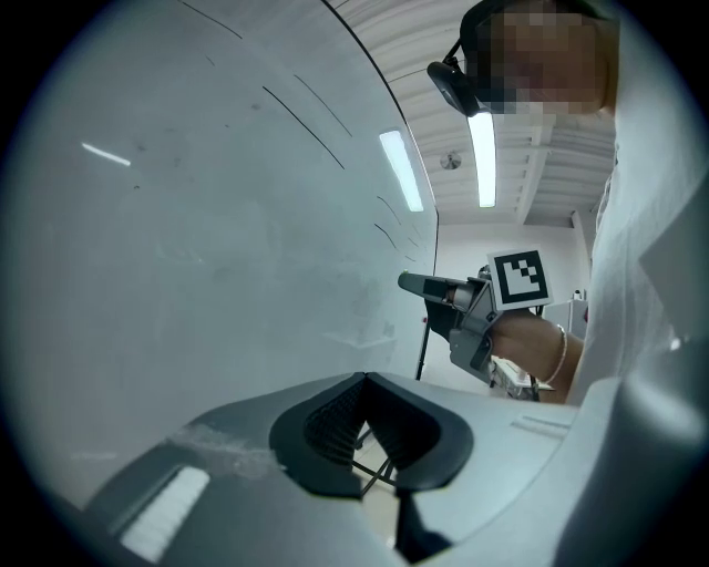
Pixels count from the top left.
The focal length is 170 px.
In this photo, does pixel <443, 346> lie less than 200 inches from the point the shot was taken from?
Yes

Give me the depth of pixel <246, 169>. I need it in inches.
Its depth is about 4.1 inches.

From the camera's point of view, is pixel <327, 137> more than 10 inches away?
No

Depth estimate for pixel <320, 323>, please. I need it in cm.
Depth: 19.2 centimetres.

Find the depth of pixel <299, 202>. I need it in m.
Looks like 0.152 metres.

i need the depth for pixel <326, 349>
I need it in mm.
I'd estimate 202 millimetres.

